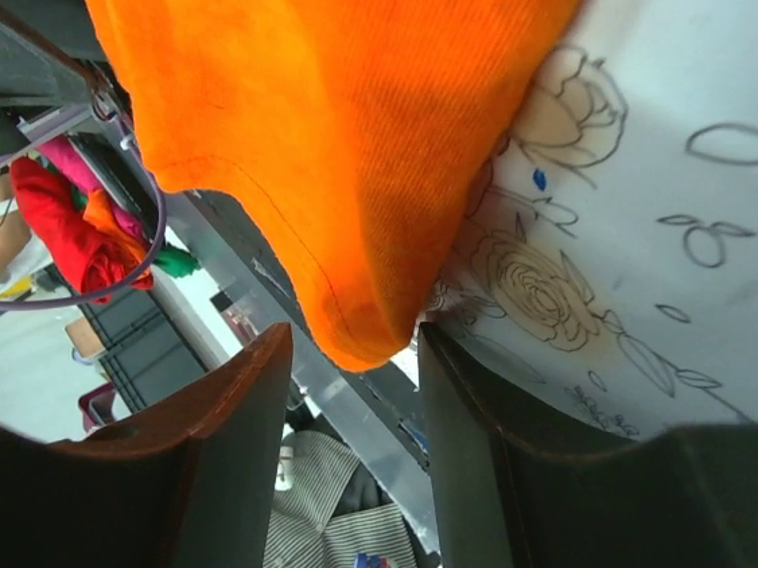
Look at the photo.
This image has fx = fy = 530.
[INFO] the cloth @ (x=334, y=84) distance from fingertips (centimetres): 8.9
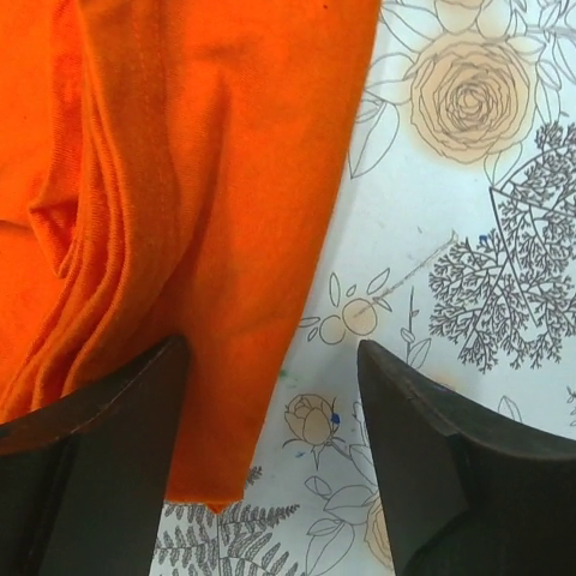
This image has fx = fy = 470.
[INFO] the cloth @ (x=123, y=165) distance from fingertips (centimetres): 6.9
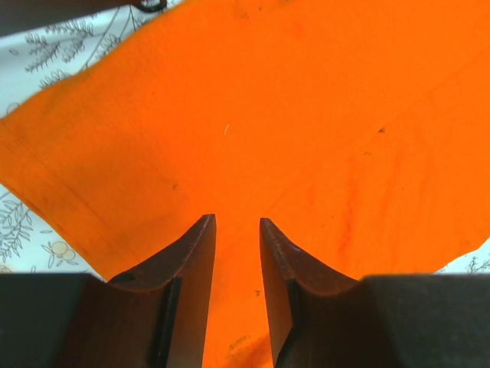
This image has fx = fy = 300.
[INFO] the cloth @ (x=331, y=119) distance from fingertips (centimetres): 11.5
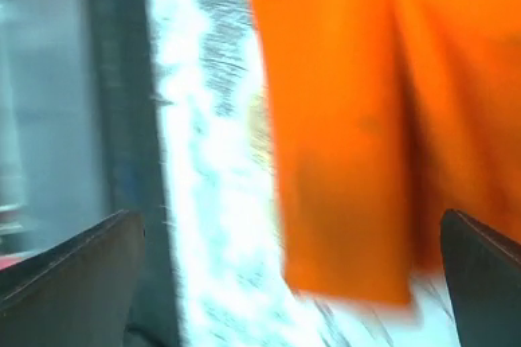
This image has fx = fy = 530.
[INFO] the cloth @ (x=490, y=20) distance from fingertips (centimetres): 7.6
